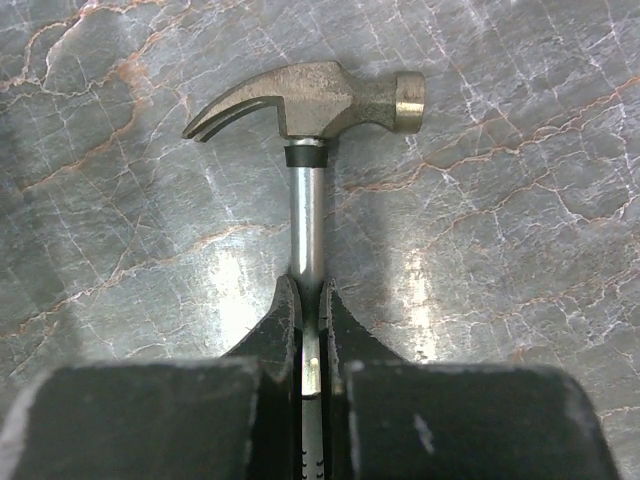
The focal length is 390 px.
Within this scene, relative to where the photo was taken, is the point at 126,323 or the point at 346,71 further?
the point at 126,323

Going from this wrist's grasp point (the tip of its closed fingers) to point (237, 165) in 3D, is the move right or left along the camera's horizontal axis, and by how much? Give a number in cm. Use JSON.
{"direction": "left", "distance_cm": 2.9}

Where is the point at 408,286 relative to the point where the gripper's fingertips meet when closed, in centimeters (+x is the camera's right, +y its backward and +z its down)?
(3.7, -0.1, 0.0)

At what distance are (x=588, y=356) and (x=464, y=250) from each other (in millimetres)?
64

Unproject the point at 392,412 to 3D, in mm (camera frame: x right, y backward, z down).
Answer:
(6, -32, 14)

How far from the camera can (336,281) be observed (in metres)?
0.153

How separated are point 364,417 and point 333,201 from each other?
11.9 cm

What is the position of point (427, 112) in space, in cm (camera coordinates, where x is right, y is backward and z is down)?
(3.9, -14.1, -4.7)

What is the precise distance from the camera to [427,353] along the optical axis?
154 millimetres

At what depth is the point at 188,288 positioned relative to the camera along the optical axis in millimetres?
158

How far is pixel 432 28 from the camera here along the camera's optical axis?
0.448 ft

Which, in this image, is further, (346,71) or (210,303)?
(210,303)

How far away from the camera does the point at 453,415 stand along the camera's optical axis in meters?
0.032

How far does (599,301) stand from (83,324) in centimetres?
20.7

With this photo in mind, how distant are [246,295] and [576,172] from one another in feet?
0.431

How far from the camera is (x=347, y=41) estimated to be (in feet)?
0.458

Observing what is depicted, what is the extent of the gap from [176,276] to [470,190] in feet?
0.390

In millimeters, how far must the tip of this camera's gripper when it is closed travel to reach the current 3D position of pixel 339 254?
16

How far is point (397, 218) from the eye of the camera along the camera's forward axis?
0.483 feet

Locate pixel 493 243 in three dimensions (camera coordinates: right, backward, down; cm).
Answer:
(6.5, -14.6, 0.1)

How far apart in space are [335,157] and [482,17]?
0.229ft

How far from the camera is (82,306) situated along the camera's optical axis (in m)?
0.164

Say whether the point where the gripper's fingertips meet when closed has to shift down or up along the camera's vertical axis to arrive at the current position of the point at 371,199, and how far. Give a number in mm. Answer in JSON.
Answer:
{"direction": "up", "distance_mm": 33}

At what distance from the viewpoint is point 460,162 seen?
14.2 centimetres

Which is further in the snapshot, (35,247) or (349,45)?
(35,247)
